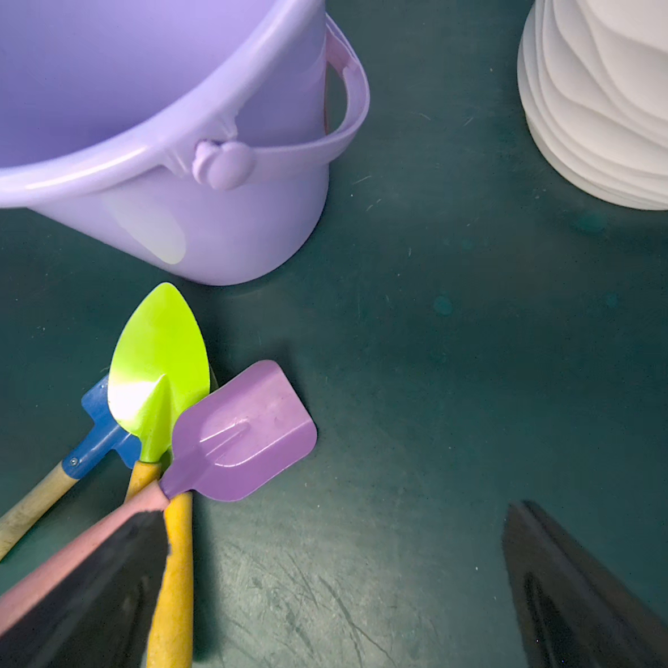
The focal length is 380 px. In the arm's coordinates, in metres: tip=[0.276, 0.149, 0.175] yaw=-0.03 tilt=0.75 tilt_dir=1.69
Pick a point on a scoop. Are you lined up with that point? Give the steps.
Scoop: pixel (246, 433)
Where the gripper would land, going straight down: (358, 476)
Error right in the image ≈ -0.075 m
Error up in the image ≈ 0.026 m
Image right, in the arm's axes = (cos(yaw), sin(yaw)) = (cos(-0.03), sin(-0.03)) = (1.000, -0.030)
Image up, in the arm's axes = (-sin(yaw), cos(yaw)) = (0.030, 1.000)
Move = error right × image right + error up × image up = -0.075 × (1.000, -0.030) + 0.026 × (0.030, 1.000) = (-0.074, 0.028) m
Goal = tip + move = (0.276, 0.149) + (-0.074, 0.028) = (0.202, 0.177) m
Distance to move = √((-0.074)² + 0.028²) = 0.079 m
Lined up (within 0.02 m)? 0.079 ≥ 0.02, so no
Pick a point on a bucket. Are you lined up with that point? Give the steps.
Bucket: pixel (122, 164)
Where the gripper would land, going straight down: (358, 476)
Error right in the image ≈ -0.063 m
Error up in the image ≈ 0.096 m
Image right, in the arm's axes = (cos(yaw), sin(yaw)) = (cos(-0.03), sin(-0.03)) = (1.000, -0.030)
Image up, in the arm's axes = (-sin(yaw), cos(yaw)) = (0.030, 1.000)
Move = error right × image right + error up × image up = -0.063 × (1.000, -0.030) + 0.096 × (0.030, 1.000) = (-0.060, 0.098) m
Goal = tip + move = (0.276, 0.149) + (-0.060, 0.098) = (0.216, 0.247) m
Distance to move = √((-0.060)² + 0.098²) = 0.115 m
Lined up (within 0.02 m)? 0.115 ≥ 0.02, so no
